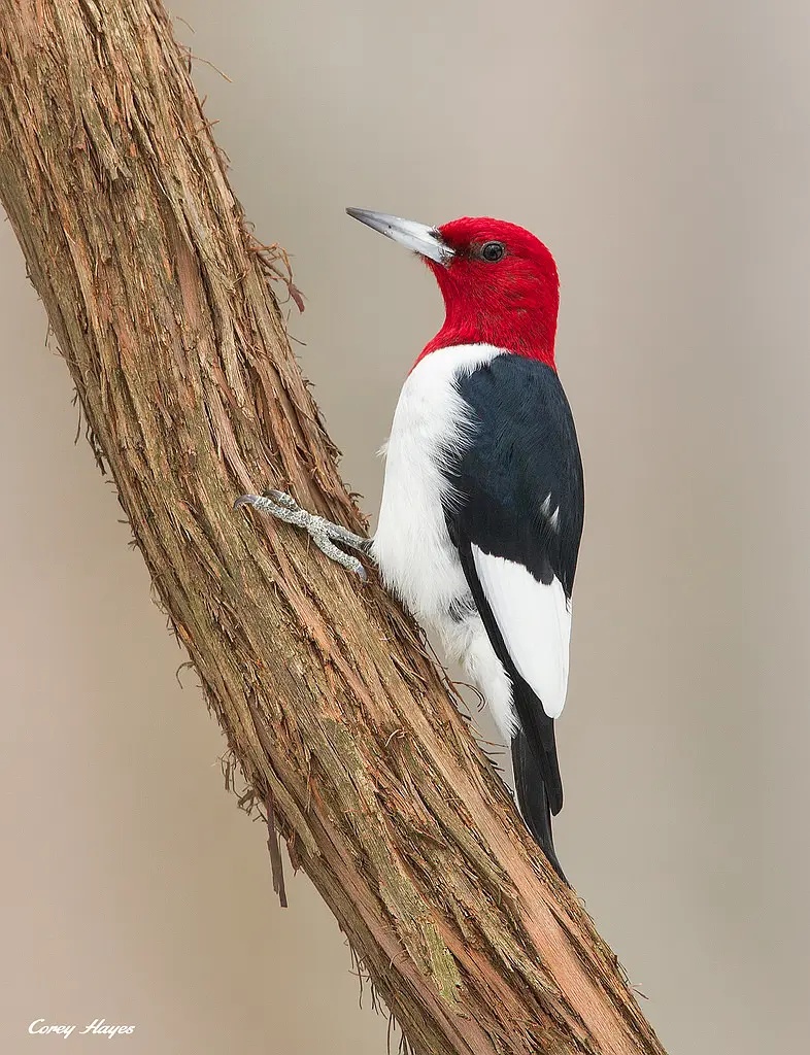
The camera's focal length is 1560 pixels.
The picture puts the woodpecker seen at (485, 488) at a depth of 45.4 cm.
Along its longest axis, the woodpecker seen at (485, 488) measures 19.6 cm.
